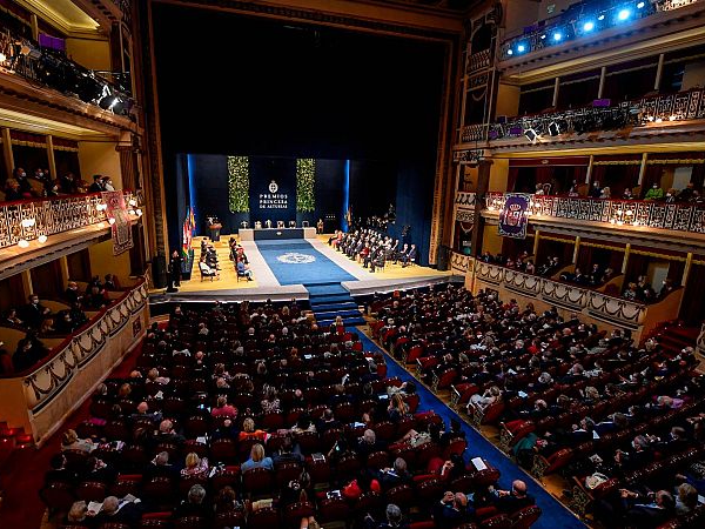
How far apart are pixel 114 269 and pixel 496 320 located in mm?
13992

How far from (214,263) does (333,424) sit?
13.4m

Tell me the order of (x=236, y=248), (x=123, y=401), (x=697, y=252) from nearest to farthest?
(x=123, y=401) < (x=697, y=252) < (x=236, y=248)

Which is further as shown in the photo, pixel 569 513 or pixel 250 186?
pixel 250 186

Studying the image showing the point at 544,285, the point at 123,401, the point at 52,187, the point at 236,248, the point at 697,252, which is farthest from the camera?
the point at 236,248

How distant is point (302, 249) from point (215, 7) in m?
14.0

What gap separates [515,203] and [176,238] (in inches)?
595

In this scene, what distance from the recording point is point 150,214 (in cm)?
1761

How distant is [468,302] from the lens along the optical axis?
16.9 meters

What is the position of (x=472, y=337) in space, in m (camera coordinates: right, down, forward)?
(3.62, 2.23, 12.96)

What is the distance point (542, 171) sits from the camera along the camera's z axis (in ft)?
68.0

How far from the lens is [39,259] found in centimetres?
898

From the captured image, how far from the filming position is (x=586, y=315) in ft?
53.4

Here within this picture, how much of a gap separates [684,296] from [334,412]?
45.8 feet

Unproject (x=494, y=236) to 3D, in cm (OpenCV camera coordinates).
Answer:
(743, -145, 2266)

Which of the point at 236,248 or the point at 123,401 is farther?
the point at 236,248

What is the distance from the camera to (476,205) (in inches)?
834

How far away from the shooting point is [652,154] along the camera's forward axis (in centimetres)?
1646

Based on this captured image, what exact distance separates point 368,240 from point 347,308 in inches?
289

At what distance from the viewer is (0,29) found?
747cm

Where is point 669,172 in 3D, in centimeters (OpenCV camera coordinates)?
(1164, -340, 1618)

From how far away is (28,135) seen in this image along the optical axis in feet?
37.8

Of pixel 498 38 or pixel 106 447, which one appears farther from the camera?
pixel 498 38
